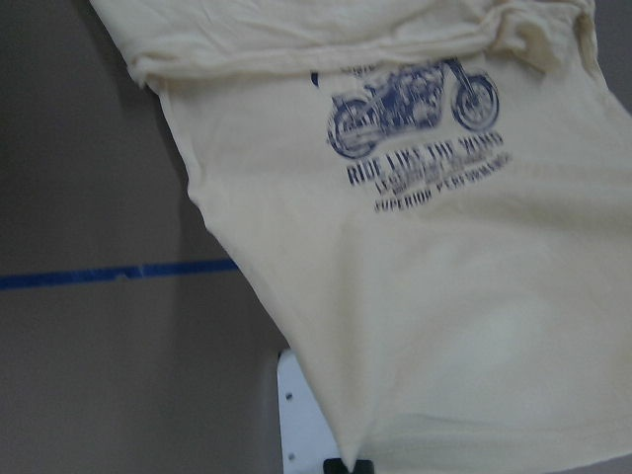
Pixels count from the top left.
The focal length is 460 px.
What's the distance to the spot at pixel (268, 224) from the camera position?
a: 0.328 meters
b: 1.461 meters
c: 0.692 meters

a

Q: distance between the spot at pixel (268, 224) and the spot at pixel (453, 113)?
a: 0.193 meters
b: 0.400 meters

a

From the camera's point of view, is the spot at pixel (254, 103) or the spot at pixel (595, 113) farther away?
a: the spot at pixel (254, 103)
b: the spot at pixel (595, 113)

b

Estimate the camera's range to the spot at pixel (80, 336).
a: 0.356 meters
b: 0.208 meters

a

